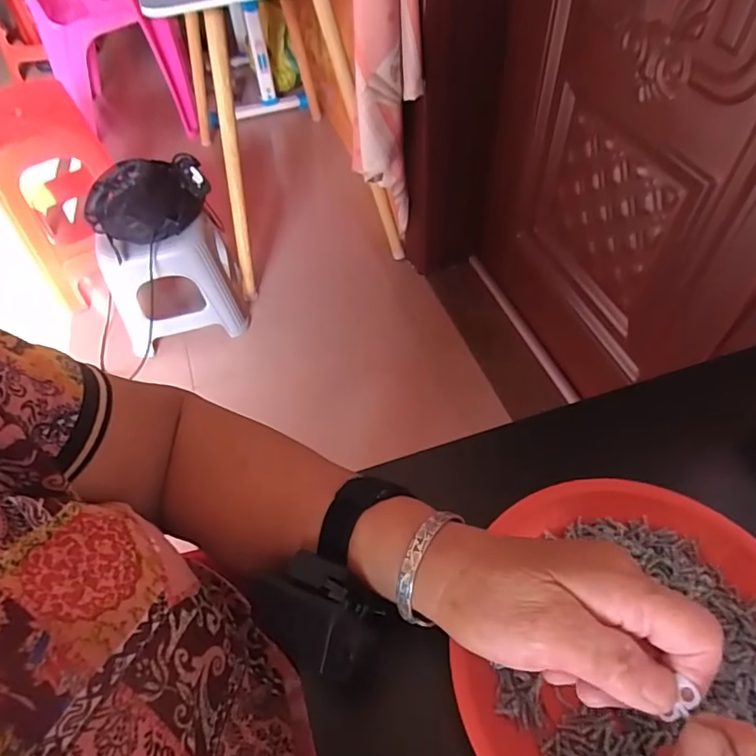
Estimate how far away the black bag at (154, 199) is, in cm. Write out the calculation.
Edge pixels: (85, 201), (206, 200)
Actual size: about 27.7 cm
Size in pixels = sqrt((206 - 85)^2 + (201 - 200)^2) = 121 px
Focal length: about 530 px
Depth = focal length * actual size / size in pixels = 530 * 27.7 / 121 = 121.3 cm
